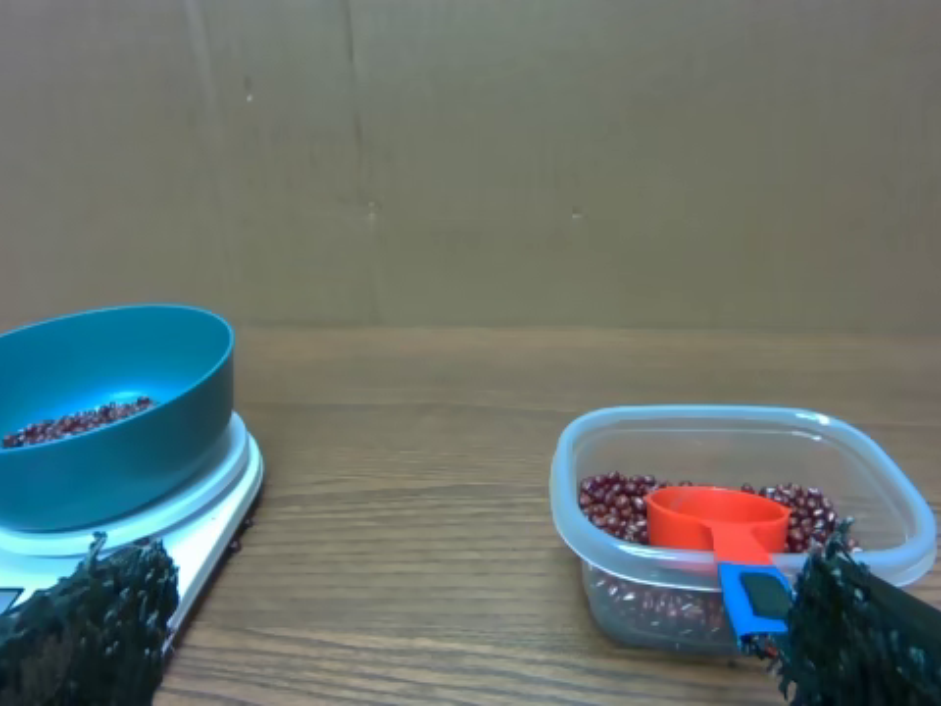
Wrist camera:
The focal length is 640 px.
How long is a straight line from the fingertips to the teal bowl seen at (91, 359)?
0.414 m
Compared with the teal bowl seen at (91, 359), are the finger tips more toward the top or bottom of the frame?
bottom
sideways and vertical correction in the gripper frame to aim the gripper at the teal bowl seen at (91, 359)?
0.263 m to the left; 0.107 m down
